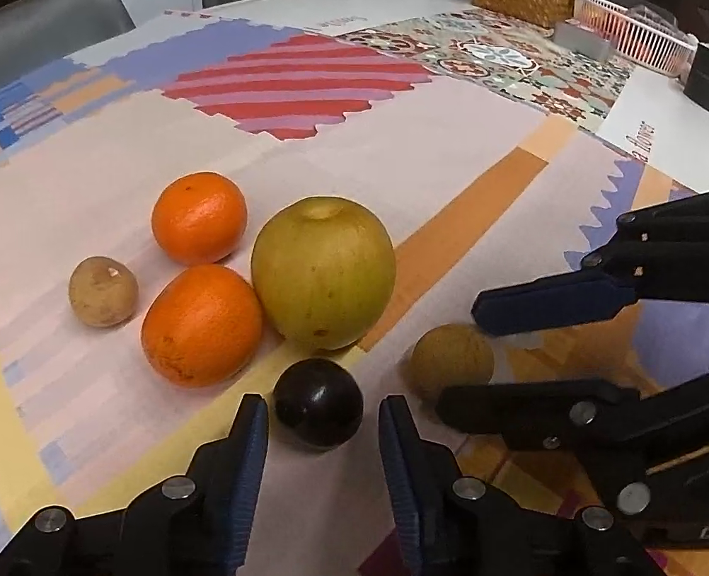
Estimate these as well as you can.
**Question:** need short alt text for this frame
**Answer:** Gripper fingers reaching over a colorful tablecloth

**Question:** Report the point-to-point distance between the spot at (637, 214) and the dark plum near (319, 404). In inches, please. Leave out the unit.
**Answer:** 5.1

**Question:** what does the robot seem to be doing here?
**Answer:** picking up items from a table

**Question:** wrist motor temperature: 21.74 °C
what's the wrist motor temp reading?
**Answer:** The wrist motor temperature reads 21.74 °C.

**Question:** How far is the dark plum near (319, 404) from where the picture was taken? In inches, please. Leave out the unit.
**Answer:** 4.6

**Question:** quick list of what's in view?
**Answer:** fruit, small brown round items, gripper fingers, patterned tablecloth, baskets

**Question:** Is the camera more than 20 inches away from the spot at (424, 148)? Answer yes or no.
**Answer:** No.

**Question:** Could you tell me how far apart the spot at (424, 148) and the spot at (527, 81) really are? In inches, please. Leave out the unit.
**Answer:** 8.4

